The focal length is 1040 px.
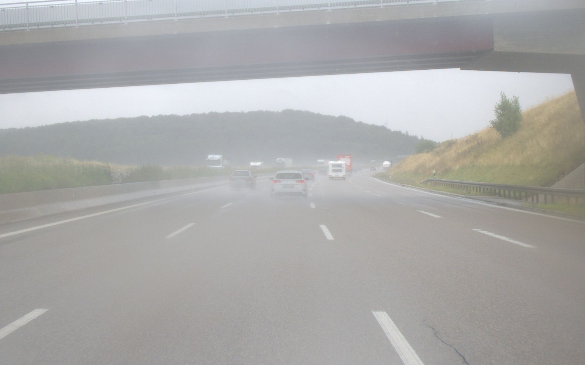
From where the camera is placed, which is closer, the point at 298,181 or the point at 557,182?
the point at 298,181

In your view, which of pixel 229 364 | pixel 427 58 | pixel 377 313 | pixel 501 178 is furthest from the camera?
pixel 501 178

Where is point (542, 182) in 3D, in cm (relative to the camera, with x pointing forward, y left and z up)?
(5964, -1438, -18)

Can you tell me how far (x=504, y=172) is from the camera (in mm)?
75655

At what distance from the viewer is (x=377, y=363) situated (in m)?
8.05

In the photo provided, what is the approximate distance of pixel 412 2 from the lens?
44.2 metres

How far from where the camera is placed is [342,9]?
4484cm

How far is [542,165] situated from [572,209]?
28.1 meters

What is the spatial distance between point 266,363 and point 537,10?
124 ft

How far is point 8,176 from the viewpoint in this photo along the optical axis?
29665 mm

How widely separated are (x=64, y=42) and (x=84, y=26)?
5.83ft

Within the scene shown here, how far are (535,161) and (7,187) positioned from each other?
47.6 m

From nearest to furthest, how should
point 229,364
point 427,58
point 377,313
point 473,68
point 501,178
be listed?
point 229,364 → point 377,313 → point 427,58 → point 473,68 → point 501,178

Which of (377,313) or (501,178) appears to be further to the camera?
(501,178)

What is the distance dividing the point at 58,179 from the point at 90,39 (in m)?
14.0

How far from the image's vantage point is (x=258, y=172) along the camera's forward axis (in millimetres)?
70416

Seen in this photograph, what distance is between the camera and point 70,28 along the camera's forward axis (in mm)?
46206

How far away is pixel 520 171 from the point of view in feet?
229

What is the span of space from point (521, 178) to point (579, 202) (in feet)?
85.1

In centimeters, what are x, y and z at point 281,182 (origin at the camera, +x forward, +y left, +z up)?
(4915, 44, -16)

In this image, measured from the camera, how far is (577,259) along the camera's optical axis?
17498 mm

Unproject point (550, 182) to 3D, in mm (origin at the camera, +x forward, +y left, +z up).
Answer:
(56957, -14156, -172)

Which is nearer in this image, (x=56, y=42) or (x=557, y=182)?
(x=56, y=42)
